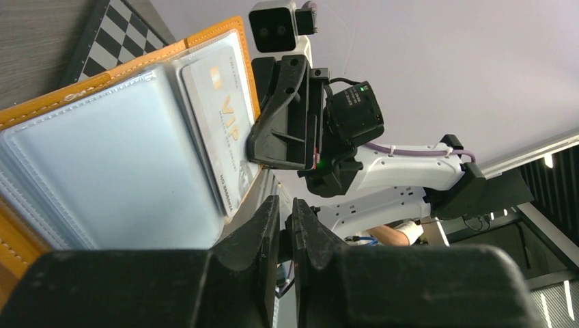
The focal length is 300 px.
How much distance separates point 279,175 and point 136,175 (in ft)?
2.497

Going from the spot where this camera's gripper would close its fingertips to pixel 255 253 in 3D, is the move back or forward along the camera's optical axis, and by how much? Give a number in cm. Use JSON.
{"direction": "back", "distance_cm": 7.5}

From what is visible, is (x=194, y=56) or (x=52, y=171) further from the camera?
(x=194, y=56)

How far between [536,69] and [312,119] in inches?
29.53

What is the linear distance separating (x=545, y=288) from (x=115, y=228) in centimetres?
505.4

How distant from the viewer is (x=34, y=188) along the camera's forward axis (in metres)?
0.094

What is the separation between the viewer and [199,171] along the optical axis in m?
0.154

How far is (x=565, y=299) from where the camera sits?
354.8 cm

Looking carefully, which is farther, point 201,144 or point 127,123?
point 201,144

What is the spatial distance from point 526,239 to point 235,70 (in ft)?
17.841

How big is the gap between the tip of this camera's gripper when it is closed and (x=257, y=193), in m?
0.590

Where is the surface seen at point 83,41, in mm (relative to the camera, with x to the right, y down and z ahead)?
(-269, -161, 381)

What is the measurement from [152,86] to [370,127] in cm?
26.7

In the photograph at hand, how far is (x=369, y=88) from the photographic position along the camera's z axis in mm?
329

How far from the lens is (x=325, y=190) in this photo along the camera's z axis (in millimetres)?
393

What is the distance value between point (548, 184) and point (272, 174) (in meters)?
4.116

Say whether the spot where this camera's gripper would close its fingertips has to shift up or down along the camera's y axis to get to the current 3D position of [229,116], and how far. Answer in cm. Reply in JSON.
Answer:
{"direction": "up", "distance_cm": 4.7}

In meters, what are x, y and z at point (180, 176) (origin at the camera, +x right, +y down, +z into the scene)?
(-0.053, 0.006, 0.144)

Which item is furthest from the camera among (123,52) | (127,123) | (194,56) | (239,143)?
(123,52)

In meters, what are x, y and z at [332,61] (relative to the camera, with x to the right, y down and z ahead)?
(0.104, -0.247, 0.707)

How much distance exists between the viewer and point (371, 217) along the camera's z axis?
1.708ft

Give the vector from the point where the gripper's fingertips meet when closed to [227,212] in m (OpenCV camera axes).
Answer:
(-0.033, 0.010, 0.024)

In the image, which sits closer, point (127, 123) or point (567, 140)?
point (127, 123)

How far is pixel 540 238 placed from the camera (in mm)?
3811

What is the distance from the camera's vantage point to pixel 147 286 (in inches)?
1.23

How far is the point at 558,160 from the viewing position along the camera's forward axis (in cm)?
323.4

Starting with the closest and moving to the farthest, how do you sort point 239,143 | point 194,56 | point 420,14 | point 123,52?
1. point 194,56
2. point 239,143
3. point 123,52
4. point 420,14
